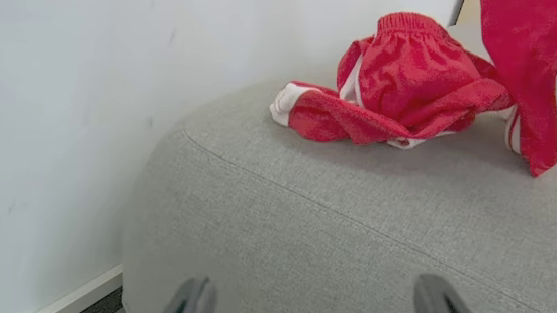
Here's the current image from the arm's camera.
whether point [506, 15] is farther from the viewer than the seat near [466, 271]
yes
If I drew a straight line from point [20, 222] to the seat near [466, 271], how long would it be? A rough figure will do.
0.41 m
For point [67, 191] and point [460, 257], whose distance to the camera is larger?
point [67, 191]
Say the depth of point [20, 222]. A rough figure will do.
0.49 m
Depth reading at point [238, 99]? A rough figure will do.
0.49 m
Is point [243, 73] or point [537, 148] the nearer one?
point [537, 148]
